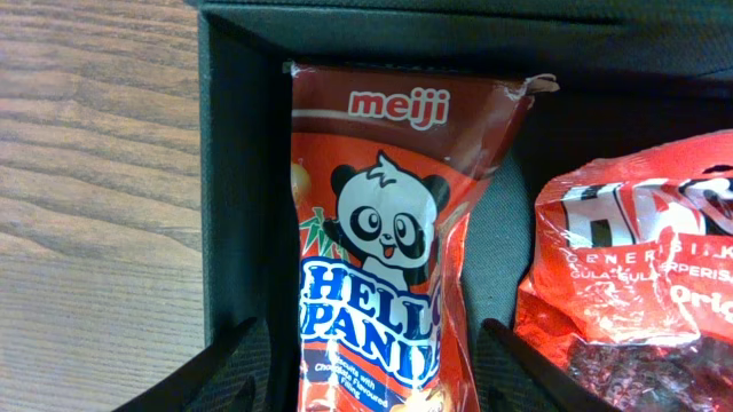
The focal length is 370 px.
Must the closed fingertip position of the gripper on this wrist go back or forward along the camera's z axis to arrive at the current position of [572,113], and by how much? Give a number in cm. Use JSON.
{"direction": "forward", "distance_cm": 4.2}

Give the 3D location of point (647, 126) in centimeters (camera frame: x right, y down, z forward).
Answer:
(10.3, -3.0, 13.7)

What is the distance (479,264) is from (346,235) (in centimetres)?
7.6

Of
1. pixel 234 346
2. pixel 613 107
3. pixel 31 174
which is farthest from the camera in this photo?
pixel 31 174

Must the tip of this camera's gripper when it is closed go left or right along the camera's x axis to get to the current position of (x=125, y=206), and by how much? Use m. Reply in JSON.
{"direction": "left", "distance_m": 0.107}

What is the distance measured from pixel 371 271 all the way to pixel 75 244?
0.154 m

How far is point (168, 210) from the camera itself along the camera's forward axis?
161 millimetres

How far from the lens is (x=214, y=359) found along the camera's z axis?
7.0cm

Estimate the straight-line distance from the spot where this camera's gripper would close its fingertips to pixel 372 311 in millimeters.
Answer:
7

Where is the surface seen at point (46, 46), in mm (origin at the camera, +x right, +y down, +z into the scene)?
(-133, -66, 151)

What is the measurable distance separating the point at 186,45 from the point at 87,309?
132 mm

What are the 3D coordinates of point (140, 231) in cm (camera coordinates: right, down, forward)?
(-10.2, 1.1, 16.4)

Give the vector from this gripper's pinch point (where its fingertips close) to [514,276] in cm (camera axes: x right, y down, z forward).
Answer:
(5.9, -0.6, 5.3)

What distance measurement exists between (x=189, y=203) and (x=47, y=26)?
0.294ft

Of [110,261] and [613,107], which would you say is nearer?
[613,107]

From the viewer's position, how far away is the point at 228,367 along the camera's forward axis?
72 millimetres

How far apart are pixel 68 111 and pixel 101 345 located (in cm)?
11.0

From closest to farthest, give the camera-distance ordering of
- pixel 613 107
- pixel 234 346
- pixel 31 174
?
pixel 234 346 < pixel 613 107 < pixel 31 174

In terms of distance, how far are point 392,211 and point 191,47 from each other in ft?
0.371

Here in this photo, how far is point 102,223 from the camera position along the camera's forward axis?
6.50 inches

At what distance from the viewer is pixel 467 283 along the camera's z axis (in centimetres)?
15.2

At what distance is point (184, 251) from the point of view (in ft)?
0.540

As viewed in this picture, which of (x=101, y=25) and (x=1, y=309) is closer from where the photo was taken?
(x=101, y=25)

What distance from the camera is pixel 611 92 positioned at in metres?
0.131

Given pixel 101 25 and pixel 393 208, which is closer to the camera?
pixel 393 208

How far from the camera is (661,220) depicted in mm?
110

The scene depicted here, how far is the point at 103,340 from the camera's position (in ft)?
0.583
